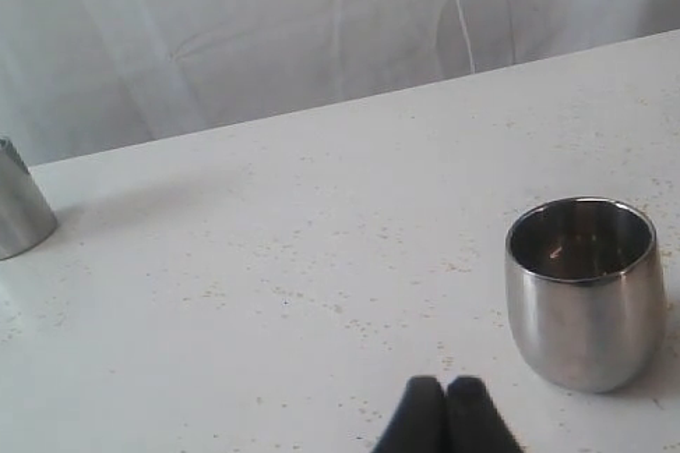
**Question:** open gripper how much for the small steel cup at (563,324)?
**Answer:** 7 centimetres

**Question:** Please report the distance between the lens and the small steel cup at (563,324).
**Answer:** 29 centimetres

